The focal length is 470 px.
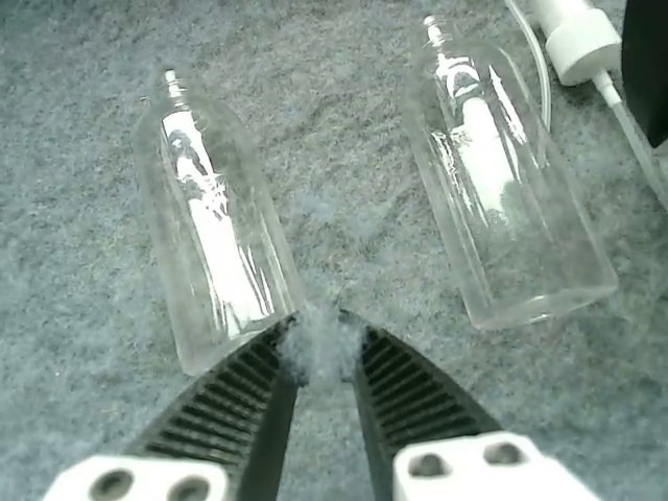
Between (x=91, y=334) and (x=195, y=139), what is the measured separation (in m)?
0.083

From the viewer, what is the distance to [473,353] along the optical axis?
0.156 metres

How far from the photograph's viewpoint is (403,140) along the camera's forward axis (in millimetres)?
187

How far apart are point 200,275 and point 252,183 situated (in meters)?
0.041

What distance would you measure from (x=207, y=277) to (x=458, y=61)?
0.359ft

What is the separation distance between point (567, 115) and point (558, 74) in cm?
1.6

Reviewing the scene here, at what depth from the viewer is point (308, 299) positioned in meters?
0.170

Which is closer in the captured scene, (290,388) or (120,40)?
(290,388)

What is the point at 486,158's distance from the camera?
6.00 inches

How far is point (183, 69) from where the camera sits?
21.7cm

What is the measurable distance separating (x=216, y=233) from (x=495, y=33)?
0.144 meters

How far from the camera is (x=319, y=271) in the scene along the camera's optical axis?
17.3 centimetres

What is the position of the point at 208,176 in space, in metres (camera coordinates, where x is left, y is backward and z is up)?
(0.042, -0.158, 0.025)

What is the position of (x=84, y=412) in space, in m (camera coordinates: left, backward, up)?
(0.088, -0.167, -0.057)

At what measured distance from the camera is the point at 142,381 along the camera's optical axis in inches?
6.63

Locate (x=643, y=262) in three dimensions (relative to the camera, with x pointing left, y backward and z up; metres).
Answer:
(-0.103, -0.158, -0.004)

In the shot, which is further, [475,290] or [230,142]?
[230,142]

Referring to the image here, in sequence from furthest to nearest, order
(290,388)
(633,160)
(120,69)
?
(120,69)
(633,160)
(290,388)

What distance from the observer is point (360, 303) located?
167 mm

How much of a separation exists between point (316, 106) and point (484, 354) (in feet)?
0.389

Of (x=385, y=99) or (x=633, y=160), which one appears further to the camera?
(x=385, y=99)

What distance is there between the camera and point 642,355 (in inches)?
5.84

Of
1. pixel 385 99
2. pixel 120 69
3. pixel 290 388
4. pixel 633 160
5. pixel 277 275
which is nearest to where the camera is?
pixel 290 388
